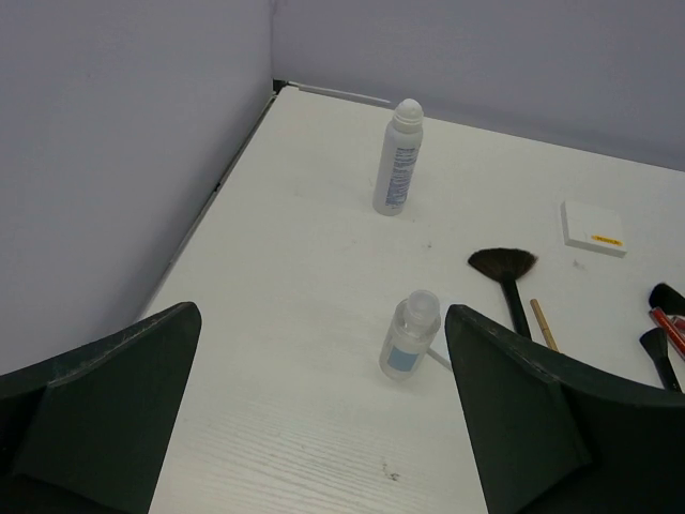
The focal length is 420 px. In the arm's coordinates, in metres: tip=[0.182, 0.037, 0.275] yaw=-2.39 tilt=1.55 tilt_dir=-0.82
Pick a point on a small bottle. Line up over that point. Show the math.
Small bottle: pixel (409, 336)
Spot straight below the gripper: (312, 475)
Offset right in the picture ~ 0.077 m
Offset up in the picture ~ 0.092 m
Picture right, in the arm's axes = (cos(yaw), sin(yaw)) = (cos(-2.39), sin(-2.39)) = (-0.731, -0.683)
Picture up, in the arm's axes = (-sin(yaw), cos(yaw)) = (0.683, -0.731)
Move = offset right * picture right + offset up * picture up = 0.077 * (-0.731, -0.683) + 0.092 * (0.683, -0.731) = (0.007, -0.120) m
New position = tip + move = (0.182, 0.037) + (0.007, -0.120) = (0.189, -0.083) m
Length of the move = sqrt(0.007**2 + (-0.120)**2) = 0.120 m
Lined up before moving (within 0.02 m)? 0.120 >= 0.02, so no
